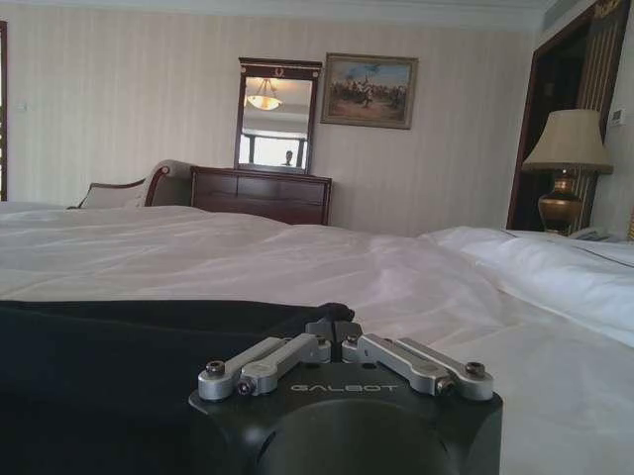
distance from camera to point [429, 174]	11.4 ft.
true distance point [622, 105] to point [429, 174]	5.0 ft.
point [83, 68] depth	12.1 ft.
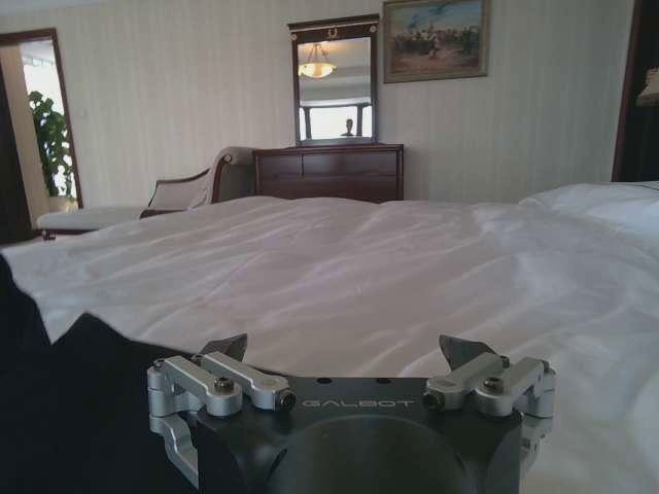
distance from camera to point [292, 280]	1.7 ft.
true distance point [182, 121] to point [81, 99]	3.6 ft.
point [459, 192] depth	11.0 ft.
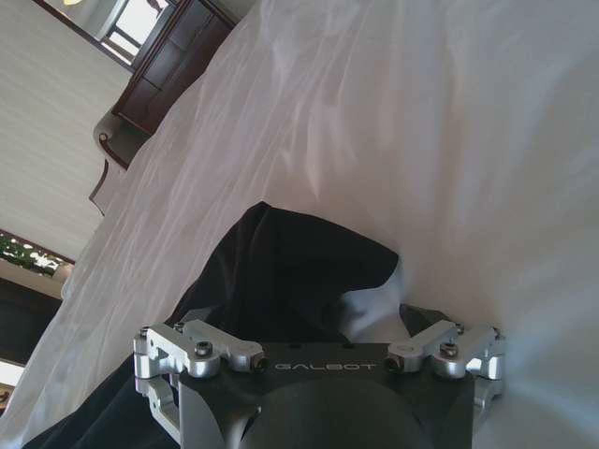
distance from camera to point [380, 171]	0.8 ft.
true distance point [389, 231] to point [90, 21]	11.9 ft.
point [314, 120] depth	1.1 ft.
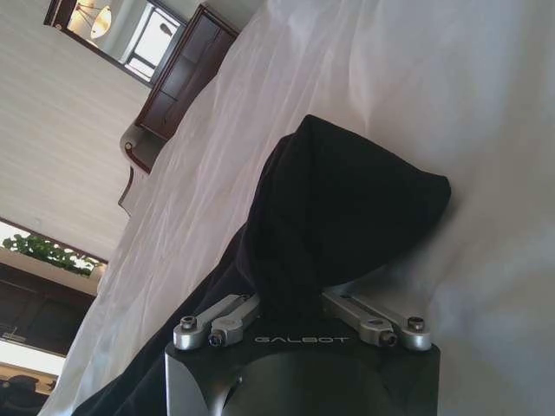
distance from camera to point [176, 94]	9.6 ft.
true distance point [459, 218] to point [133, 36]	11.7 ft.
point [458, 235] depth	0.5 ft.
